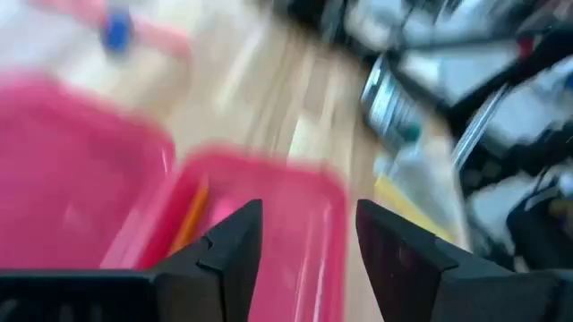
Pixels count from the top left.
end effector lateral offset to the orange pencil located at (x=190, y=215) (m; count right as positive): -0.10
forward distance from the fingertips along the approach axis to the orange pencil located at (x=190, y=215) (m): 0.12
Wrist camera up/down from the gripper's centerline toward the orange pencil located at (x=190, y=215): down
